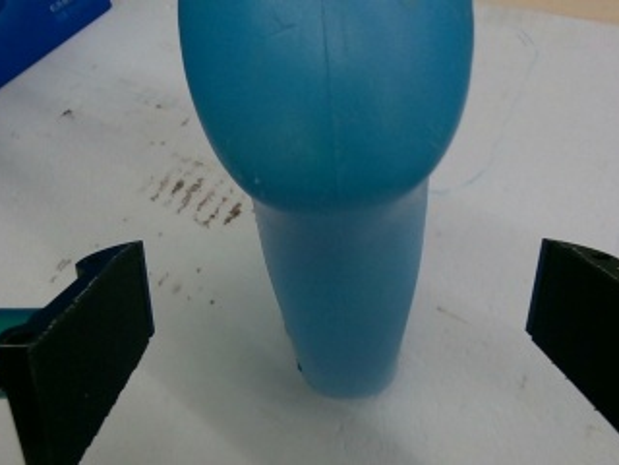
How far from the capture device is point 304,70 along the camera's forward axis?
0.202 ft

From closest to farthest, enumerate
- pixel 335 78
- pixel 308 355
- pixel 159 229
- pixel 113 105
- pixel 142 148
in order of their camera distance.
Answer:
pixel 335 78 < pixel 308 355 < pixel 159 229 < pixel 142 148 < pixel 113 105

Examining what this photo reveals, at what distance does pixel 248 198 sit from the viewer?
253 mm

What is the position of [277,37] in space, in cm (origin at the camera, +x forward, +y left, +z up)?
(6.2, 0.5, 2.9)

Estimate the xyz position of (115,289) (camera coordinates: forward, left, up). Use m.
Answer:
(0.081, 0.038, -0.011)

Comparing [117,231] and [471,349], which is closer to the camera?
[471,349]

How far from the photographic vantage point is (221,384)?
193 mm

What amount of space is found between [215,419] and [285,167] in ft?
0.51

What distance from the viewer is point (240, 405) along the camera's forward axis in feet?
0.61

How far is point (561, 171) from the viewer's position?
0.24 metres

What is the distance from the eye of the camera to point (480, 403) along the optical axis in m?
0.18

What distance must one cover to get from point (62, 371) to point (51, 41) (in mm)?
412

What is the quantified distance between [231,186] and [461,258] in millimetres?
139

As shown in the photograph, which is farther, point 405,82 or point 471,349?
point 471,349

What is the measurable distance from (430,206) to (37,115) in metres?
0.30

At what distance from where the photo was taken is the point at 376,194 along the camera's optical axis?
0.07 meters

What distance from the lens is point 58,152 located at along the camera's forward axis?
11.59 inches

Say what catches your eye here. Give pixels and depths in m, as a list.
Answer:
- narrow waist [339, 281]: 0.100 m
